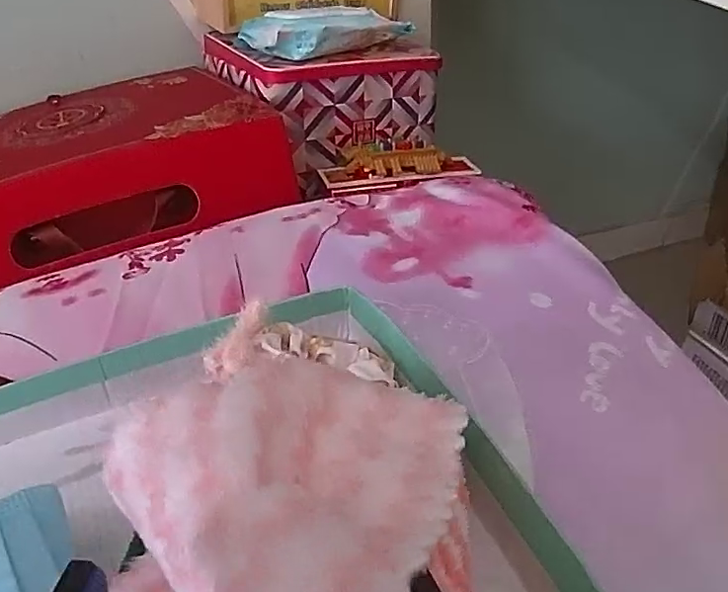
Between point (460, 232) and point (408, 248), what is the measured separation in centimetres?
4.3

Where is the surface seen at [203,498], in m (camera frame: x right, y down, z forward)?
(-0.035, 0.045, 0.127)

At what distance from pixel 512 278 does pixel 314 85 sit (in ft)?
0.989

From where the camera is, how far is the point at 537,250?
38.1 centimetres

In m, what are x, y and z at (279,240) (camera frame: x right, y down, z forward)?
(-0.052, -0.035, 0.379)

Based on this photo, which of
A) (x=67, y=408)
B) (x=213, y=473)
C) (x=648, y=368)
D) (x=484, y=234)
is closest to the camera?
(x=213, y=473)

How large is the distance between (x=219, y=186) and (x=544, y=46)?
2.288 ft

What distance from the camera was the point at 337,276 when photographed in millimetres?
347

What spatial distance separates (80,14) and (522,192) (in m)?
0.499

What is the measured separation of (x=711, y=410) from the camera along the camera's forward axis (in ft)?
0.920

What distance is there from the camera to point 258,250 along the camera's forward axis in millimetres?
371

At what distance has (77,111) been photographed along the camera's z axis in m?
0.532

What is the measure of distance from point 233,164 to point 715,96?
1.277 m

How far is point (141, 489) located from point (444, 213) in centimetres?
31.8

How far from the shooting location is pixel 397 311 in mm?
322

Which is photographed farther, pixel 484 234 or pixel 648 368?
pixel 484 234

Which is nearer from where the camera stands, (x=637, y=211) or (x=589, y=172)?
(x=589, y=172)

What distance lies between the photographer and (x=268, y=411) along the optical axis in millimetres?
146

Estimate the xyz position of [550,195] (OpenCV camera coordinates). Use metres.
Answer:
(0.354, -0.197, 1.106)

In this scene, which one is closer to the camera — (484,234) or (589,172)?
(484,234)

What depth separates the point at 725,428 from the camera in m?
0.271

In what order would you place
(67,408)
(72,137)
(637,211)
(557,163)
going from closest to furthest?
(67,408), (72,137), (557,163), (637,211)

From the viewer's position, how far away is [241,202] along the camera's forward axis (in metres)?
0.497
